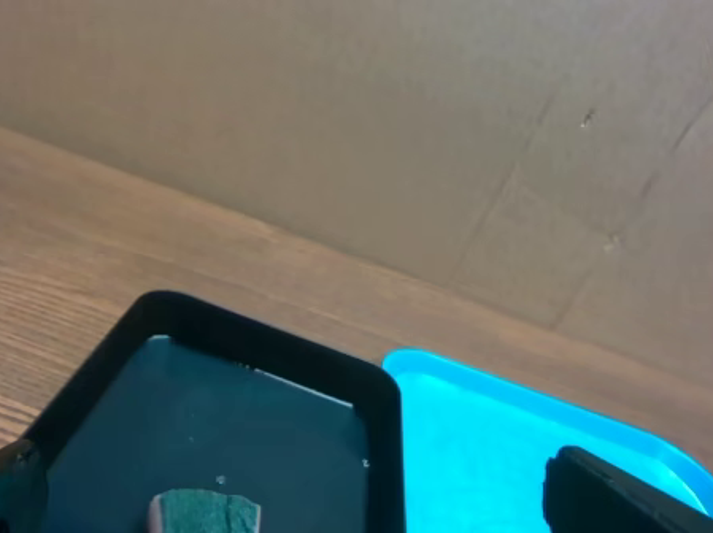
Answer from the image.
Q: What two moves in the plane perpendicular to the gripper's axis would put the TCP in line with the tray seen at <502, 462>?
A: right 6.0 inches, down 8.3 inches
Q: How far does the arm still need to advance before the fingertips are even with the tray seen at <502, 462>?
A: 8.4 inches
